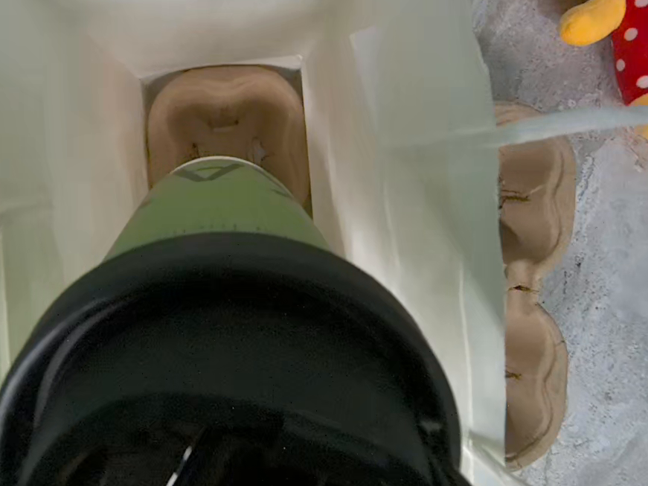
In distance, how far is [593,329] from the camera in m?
0.423

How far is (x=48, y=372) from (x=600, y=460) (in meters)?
0.454

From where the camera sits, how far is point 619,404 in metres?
0.434

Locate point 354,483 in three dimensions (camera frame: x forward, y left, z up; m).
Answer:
(0.074, -0.003, -0.030)

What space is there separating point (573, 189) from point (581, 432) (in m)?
0.190

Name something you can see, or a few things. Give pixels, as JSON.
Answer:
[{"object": "brown cup carrier", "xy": [222, 117]}, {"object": "black lid", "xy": [222, 433]}]

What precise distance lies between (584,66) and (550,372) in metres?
0.205

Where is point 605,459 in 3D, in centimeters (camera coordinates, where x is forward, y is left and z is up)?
(43.8, -20.3, -14.8)

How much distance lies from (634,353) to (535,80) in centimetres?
20.3

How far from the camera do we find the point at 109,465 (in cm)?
7.0

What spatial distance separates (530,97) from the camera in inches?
15.53

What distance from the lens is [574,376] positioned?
1.399 feet

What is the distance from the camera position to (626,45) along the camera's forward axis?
0.362 metres

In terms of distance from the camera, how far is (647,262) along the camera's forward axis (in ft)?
1.384

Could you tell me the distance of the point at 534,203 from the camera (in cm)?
35.5
